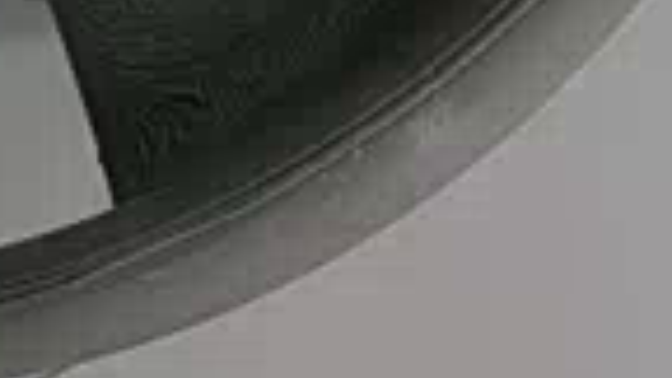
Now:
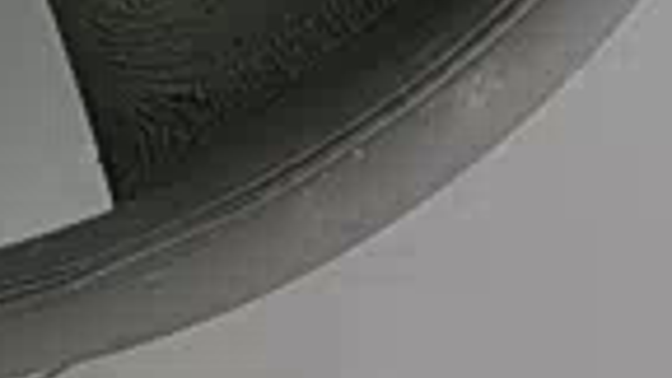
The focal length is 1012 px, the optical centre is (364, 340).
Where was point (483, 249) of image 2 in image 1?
[405, 314]
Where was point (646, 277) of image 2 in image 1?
[523, 345]
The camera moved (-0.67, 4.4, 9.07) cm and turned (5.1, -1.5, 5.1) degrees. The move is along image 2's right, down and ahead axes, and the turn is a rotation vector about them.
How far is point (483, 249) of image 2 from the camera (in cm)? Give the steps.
Same point in image 1: (405, 314)
Lens distortion: small
Corrected for the turn = (405, 314) rotated by (-5.1, 1.5, -5.1) degrees = (433, 399)
Parallax in y = 399 - 249 = 150 px
Pixels from centre = 399 - 340 = 59 px
Depth = (focal length * move down - pixels from centre * move ahead) / parallax = (1012 * 4.4 - 59 * 9.07) / 150 = (4452.8 - 535.13) / 150 = 3917.67 / 150 = 26.1 cm
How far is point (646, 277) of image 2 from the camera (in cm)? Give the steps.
Same point in image 1: (523, 345)
Lens distortion: small
Corrected for the turn = (523, 345) rotated by (-5.1, 1.5, -5.1) degrees = (555, 420)
Parallax in y = 420 - 277 = 143 px
Pixels from centre = 420 - 340 = 80 px
Depth = (focal length * move down - pixels from centre * move ahead) / parallax = (1012 * 4.4 - 80 * 9.07) / 143 = (4452.8 - 725.6) / 143 = 3727.2 / 143 = 26.1 cm
